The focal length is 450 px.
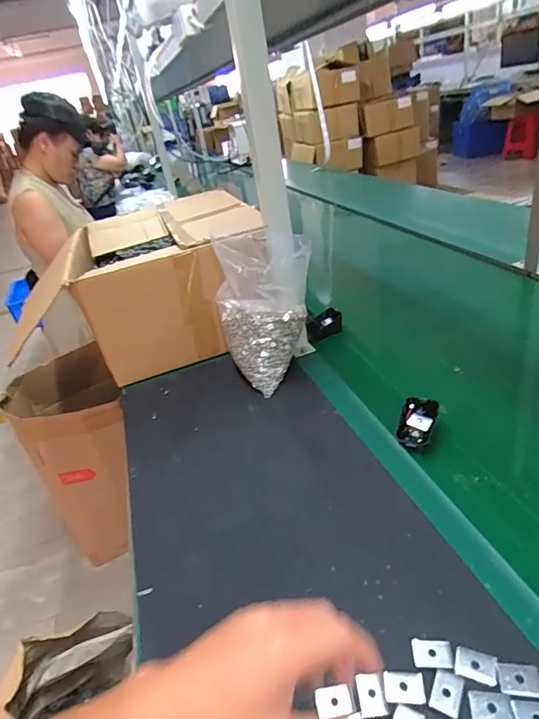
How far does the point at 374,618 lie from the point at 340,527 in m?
0.10

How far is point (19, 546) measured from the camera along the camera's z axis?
151.6 centimetres

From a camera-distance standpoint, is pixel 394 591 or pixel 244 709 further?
pixel 394 591

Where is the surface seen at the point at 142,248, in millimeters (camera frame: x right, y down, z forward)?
(-280, -244, 986)

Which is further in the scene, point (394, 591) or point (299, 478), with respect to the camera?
point (299, 478)

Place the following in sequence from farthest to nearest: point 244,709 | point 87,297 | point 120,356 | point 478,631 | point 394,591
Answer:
point 120,356, point 87,297, point 394,591, point 478,631, point 244,709

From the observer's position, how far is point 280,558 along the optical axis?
1.510 ft

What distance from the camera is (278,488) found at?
21.37 inches

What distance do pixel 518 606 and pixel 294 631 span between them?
0.762ft

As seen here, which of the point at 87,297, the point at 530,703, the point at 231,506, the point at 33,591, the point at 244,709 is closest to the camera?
the point at 244,709

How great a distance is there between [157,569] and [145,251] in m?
0.68

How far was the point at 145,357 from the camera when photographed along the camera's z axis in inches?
33.02

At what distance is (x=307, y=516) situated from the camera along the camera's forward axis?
0.50 meters

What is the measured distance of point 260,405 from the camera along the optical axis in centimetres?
68.8

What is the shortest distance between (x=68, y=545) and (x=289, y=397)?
1.17m

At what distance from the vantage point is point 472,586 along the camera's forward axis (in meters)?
0.39

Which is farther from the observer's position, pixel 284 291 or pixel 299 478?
pixel 284 291

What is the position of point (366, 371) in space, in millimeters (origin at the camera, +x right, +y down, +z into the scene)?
(182, 22, 842)

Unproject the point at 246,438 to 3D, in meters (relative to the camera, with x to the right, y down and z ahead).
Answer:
(-0.032, 0.111, 0.629)

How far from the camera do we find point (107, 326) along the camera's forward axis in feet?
2.60

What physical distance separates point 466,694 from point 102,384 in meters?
1.35

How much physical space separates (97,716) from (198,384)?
0.54m

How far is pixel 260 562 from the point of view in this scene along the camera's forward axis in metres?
0.46
